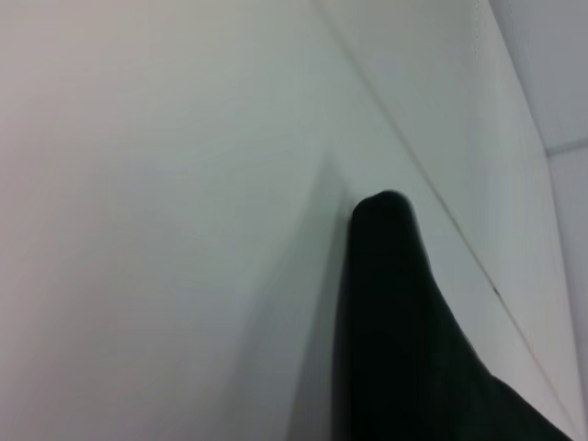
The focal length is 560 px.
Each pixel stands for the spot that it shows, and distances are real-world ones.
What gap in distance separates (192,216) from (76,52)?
0.182 ft

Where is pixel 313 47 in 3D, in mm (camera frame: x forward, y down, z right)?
(284, -89, 13)

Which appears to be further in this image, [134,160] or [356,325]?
[356,325]

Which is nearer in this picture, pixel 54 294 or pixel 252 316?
pixel 54 294

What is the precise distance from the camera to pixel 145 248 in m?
0.153

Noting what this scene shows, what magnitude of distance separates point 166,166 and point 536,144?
95.5 cm

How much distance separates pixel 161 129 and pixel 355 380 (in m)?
0.131

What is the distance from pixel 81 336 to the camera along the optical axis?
0.427 feet

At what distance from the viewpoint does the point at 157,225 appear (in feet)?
0.521

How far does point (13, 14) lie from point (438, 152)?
1.178 feet

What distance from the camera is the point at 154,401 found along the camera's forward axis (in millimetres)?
144

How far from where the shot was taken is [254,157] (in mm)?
212

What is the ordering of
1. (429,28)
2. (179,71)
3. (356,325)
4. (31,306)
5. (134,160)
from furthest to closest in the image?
(429,28)
(356,325)
(179,71)
(134,160)
(31,306)

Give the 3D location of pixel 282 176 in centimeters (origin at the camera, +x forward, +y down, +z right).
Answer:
(22.7, -1.9, -0.2)

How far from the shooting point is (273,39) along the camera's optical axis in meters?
0.248

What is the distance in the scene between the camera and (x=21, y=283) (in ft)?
0.400

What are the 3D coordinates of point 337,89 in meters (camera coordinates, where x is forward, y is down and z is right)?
(0.298, -0.072, 0.027)

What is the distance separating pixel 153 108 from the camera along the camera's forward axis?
0.169 meters

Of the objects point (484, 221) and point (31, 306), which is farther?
point (484, 221)

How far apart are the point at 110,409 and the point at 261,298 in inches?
2.85

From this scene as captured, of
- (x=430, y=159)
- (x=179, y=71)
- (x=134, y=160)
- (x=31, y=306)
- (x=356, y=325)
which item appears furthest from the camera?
(x=430, y=159)

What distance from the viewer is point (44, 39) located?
14.1 cm

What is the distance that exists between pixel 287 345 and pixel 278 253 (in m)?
0.034
